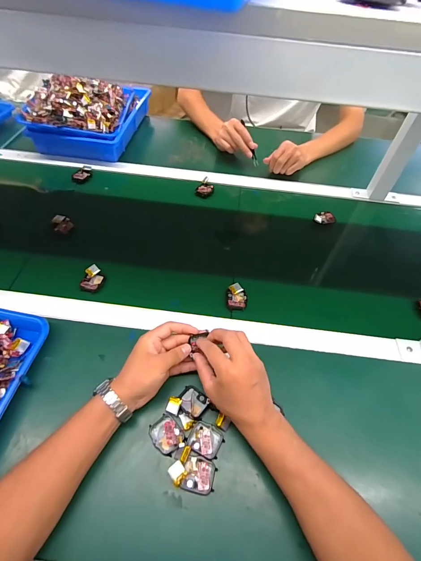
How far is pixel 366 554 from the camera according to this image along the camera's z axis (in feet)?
0.97

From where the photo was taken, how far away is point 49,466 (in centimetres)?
33.2

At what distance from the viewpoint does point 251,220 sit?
1.22 metres

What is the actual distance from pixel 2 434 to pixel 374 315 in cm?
68.6

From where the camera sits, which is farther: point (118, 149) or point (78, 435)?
point (118, 149)

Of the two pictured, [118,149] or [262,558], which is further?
[118,149]

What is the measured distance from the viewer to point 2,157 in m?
0.77

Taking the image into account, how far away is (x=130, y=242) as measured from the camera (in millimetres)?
1187

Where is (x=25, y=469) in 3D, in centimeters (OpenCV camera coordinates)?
(-20.3, 20.7, 32.5)

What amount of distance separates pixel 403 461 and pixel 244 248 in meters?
0.93

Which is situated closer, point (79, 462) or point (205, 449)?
point (79, 462)

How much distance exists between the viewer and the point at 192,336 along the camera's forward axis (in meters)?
0.44

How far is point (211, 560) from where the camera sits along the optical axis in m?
0.34

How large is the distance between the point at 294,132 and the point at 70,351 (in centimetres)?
95.7

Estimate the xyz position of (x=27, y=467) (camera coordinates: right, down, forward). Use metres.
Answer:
(-0.201, 0.206, 0.327)

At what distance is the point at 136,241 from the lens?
3.905 ft

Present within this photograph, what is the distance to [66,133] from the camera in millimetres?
733

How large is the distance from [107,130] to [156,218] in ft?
1.28

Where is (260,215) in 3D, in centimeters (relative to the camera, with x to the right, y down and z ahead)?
(20.5, -26.7, 121.7)

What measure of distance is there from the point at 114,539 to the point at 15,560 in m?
0.10

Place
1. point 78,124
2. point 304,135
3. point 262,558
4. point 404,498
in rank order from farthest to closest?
point 304,135 → point 78,124 → point 404,498 → point 262,558

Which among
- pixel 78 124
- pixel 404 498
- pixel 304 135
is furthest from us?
pixel 304 135

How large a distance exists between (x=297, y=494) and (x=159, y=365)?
22.1 centimetres
